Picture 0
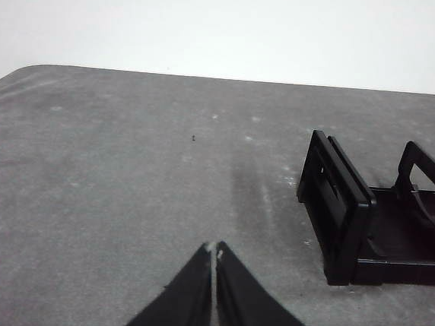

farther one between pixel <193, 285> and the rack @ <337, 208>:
rack @ <337, 208>
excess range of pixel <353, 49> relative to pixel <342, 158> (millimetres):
385
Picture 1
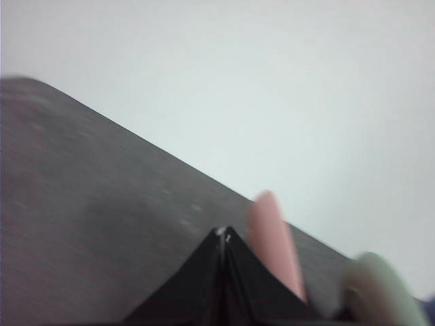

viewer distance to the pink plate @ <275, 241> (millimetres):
254
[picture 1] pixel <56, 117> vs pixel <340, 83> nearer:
pixel <56, 117>
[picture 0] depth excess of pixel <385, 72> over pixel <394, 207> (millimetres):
350
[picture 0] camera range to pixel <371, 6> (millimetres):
641
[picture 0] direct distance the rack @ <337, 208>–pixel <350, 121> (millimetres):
334
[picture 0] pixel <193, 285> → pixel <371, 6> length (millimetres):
697
